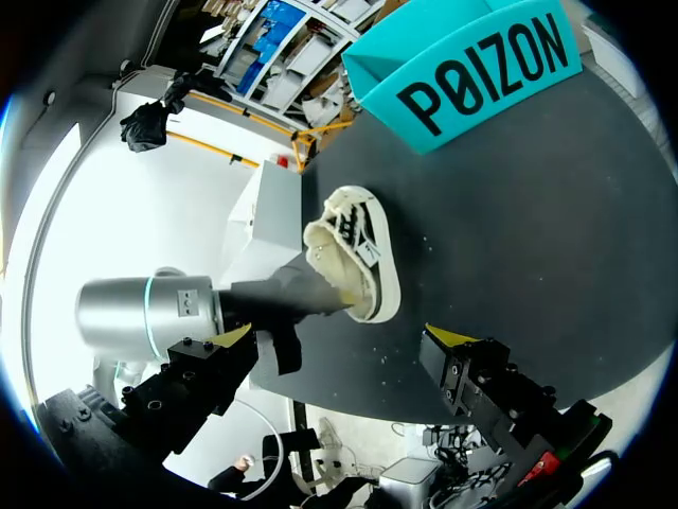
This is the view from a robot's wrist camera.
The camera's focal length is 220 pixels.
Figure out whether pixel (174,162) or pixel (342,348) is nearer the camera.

Pixel (342,348) is the nearer one.

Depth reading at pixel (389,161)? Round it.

I'd say 40 centimetres.

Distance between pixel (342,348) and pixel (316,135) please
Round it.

Around 246 centimetres.

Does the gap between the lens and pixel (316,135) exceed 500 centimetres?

nope

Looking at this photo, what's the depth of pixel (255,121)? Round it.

194 centimetres or so.

